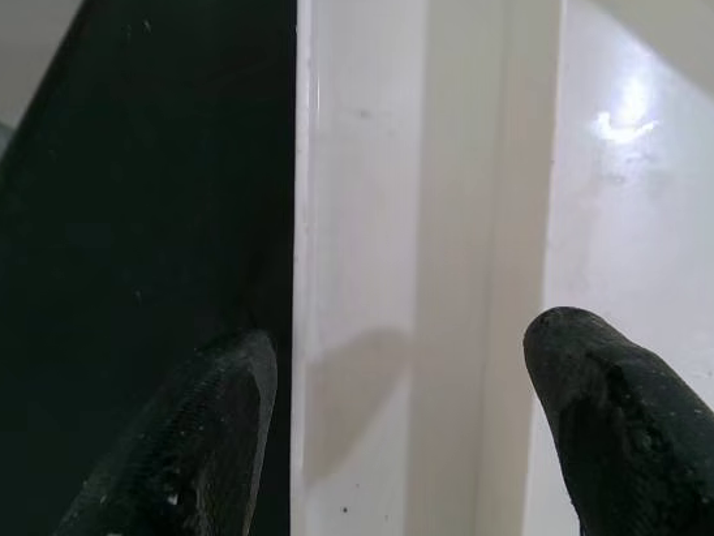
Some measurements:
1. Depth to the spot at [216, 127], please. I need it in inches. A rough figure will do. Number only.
5
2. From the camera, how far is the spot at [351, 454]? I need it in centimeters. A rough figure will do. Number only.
15
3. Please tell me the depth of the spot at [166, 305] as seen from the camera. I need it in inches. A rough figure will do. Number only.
5
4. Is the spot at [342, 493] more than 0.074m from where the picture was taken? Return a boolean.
true
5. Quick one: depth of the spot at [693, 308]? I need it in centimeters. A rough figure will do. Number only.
16
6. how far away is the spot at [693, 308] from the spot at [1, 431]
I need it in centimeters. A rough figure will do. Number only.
20
